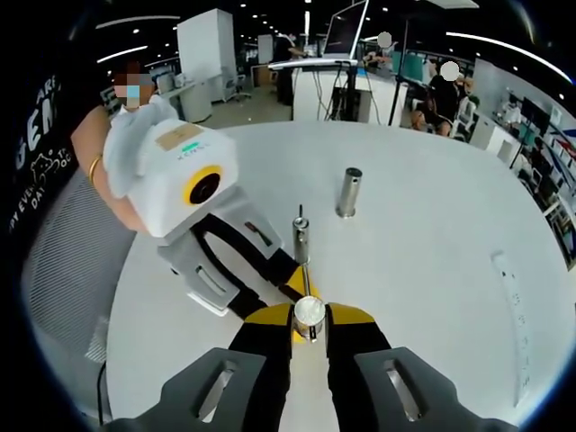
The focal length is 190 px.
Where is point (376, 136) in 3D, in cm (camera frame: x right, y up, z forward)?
(19.1, 20.7, 41.3)

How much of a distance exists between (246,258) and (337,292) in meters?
0.096

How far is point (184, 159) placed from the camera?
0.242 ft

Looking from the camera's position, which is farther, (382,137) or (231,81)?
(231,81)

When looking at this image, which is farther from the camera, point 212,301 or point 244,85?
point 244,85

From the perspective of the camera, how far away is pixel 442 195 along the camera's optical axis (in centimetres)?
27.3

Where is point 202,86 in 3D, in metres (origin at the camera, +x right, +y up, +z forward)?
(-1.639, 2.271, 2.363)

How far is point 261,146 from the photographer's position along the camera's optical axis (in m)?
0.375

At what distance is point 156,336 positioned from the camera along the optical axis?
5.32 inches

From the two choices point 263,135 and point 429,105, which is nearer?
point 263,135

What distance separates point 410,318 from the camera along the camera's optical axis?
0.153 metres

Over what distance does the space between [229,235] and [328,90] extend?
1876 millimetres

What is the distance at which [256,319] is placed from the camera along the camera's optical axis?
0.087 meters

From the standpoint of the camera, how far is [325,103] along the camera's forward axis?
162.0 cm

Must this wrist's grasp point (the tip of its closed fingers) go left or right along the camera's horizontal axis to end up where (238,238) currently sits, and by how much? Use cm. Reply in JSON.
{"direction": "left", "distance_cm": 5.0}

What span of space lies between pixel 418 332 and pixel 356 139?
38.8cm

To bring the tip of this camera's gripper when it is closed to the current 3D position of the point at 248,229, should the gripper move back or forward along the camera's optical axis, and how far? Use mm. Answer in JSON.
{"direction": "forward", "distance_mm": 21}

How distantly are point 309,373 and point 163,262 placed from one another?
0.213m

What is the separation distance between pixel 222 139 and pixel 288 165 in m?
0.242

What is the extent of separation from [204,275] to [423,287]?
216mm

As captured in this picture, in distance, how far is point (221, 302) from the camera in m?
0.115

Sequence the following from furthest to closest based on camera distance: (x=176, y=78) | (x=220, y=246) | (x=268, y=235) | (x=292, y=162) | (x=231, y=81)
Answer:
1. (x=231, y=81)
2. (x=176, y=78)
3. (x=292, y=162)
4. (x=220, y=246)
5. (x=268, y=235)

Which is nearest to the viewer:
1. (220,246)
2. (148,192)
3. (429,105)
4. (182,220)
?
(148,192)

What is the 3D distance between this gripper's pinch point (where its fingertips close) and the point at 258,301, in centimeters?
3.3

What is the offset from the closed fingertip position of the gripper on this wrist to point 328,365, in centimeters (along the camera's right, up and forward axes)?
(2.1, -6.6, 0.5)

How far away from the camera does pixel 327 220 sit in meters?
0.240

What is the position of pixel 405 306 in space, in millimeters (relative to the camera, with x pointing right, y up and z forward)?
(110, -89, 162)
